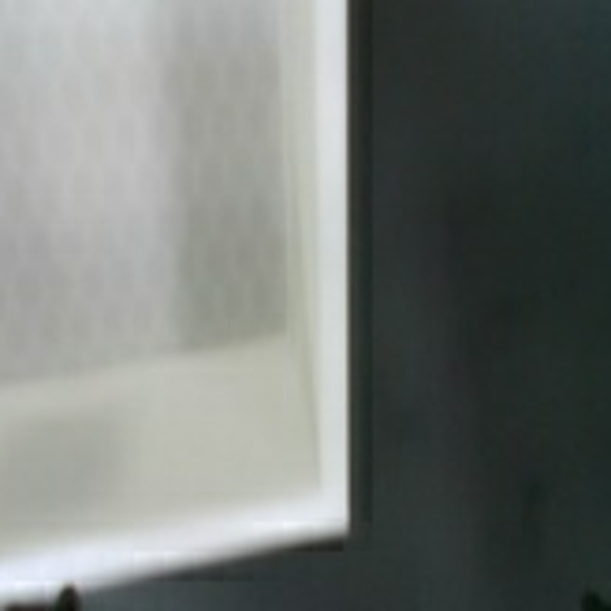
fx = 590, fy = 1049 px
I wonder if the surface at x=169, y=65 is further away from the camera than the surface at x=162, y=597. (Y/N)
N.
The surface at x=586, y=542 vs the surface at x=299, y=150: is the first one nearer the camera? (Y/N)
N.
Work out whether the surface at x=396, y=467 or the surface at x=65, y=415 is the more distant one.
The surface at x=396, y=467.
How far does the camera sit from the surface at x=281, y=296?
0.137 m.
